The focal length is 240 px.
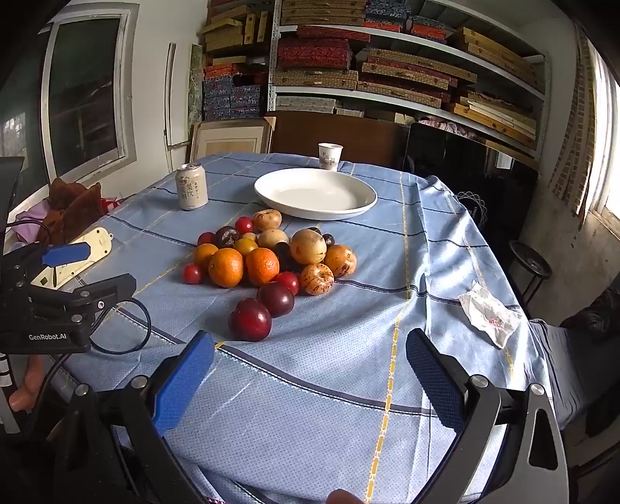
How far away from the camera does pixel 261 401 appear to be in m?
0.163

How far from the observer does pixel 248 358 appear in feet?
0.609

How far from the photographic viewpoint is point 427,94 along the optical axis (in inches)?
42.11

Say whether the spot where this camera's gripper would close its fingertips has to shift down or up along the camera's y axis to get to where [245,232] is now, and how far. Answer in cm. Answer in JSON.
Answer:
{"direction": "up", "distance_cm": 8.7}

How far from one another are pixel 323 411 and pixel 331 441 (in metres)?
0.027

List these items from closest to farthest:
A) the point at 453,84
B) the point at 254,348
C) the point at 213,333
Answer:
the point at 254,348 → the point at 213,333 → the point at 453,84

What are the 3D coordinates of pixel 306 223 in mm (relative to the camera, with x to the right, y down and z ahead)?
(-10, -72, 416)

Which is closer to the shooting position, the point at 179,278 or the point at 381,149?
the point at 179,278

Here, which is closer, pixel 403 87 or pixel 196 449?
pixel 196 449

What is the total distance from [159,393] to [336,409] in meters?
0.151

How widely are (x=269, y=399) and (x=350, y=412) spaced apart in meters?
0.067

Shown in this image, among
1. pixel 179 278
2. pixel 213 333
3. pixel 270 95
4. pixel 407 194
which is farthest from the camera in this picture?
pixel 270 95

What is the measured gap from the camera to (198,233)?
0.374 meters

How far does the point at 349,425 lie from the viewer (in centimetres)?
15.8

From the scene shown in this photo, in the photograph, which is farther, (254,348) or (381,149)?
(381,149)

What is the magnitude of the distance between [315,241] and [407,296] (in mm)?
131

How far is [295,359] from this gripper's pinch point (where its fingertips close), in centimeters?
8.1

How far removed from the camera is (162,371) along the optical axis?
0.227 feet

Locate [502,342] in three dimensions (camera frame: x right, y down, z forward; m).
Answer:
(0.241, 0.099, 0.219)

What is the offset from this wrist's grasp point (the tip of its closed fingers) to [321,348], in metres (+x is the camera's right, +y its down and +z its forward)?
(0.008, 0.040, 0.077)

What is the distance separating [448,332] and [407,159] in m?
1.270

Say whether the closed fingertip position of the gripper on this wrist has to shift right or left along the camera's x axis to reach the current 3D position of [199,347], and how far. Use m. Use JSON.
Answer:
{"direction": "left", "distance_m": 0.050}

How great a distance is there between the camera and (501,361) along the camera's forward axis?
0.652ft

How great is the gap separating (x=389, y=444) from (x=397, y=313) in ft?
0.487

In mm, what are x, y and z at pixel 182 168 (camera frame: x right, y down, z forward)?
(-261, -194, 404)

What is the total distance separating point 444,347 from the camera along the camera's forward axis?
0.742 ft

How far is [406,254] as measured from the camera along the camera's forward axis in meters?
0.367
